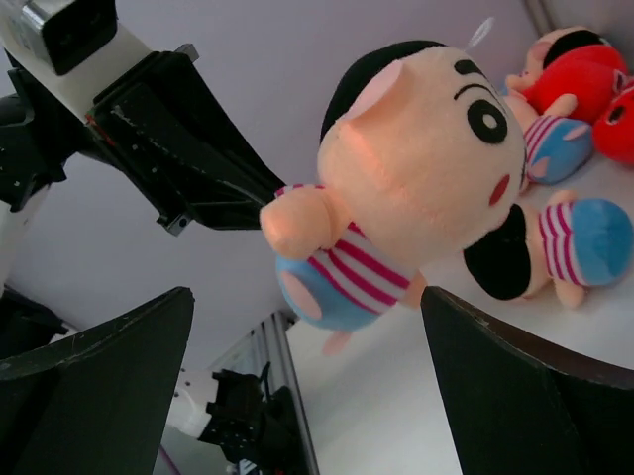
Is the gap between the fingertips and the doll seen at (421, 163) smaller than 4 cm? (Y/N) N
